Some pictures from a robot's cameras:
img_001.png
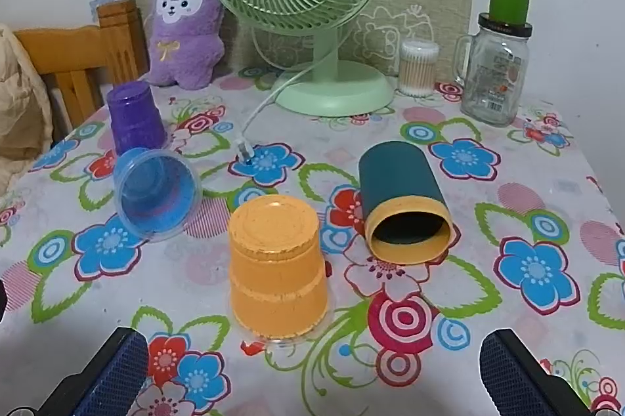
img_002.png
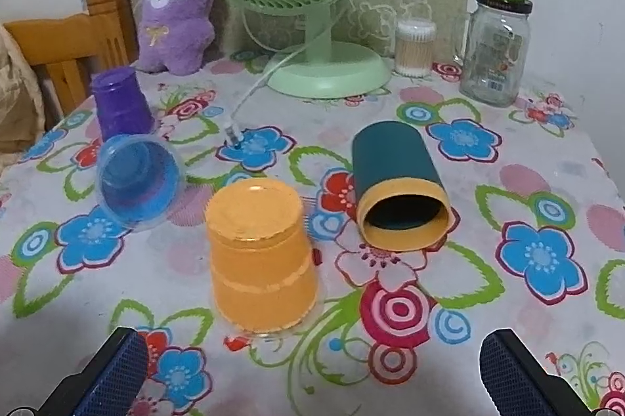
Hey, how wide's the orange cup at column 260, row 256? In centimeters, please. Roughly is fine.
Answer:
6 centimetres.
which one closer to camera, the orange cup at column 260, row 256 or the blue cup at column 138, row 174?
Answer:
The orange cup.
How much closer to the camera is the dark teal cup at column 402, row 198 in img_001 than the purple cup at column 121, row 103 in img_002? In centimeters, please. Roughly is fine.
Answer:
10 centimetres.
